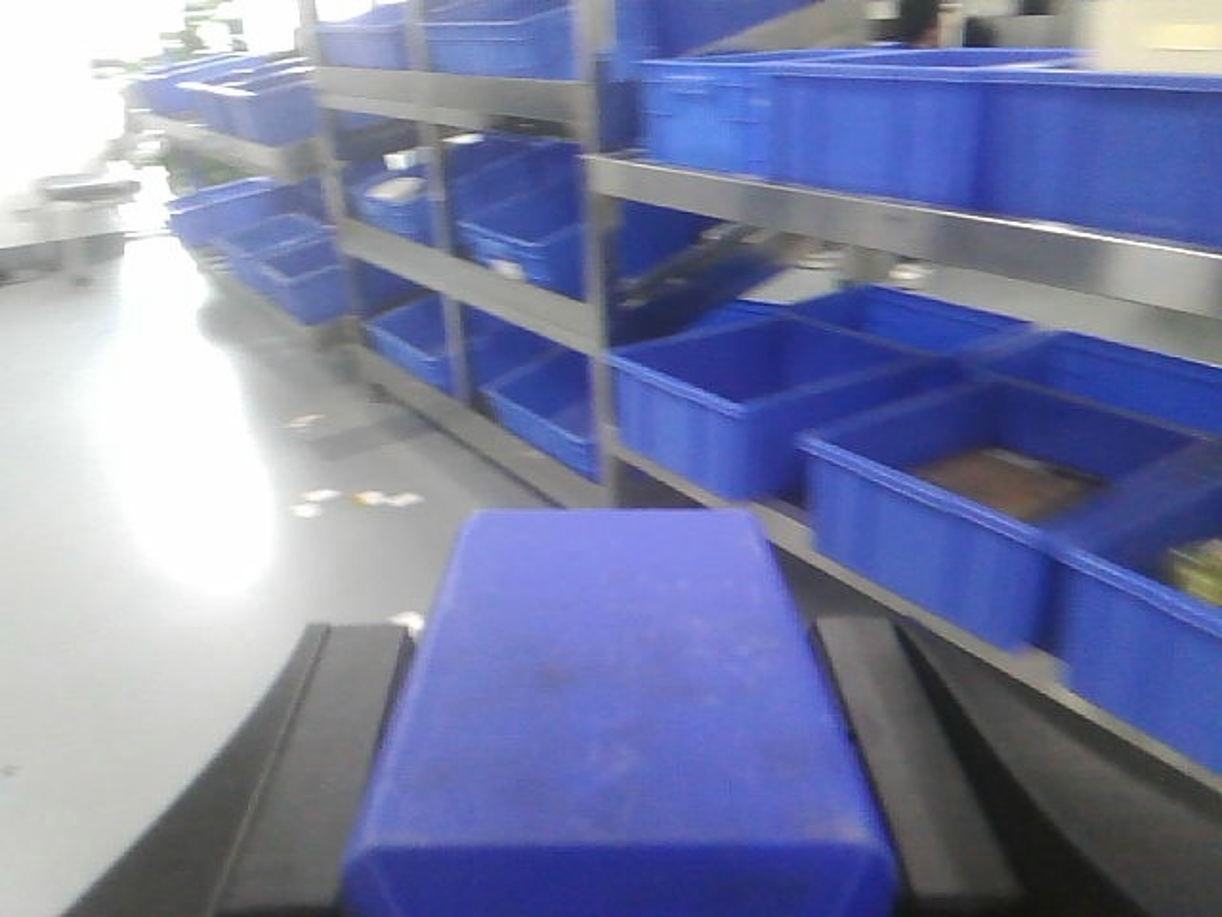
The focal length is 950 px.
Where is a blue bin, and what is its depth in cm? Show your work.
Pixel: (617, 717)
Opposite edges: (392, 713), (842, 713)
Apparent size = 842 - 392 = 450 px
Real size ≈ 4.3 cm
Depth = focal length × real size / apparent size = 950 × 4.3 / 450 = 9.1 cm
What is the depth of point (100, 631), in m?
1.941
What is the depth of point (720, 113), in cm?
132.9
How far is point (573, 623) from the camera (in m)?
0.104
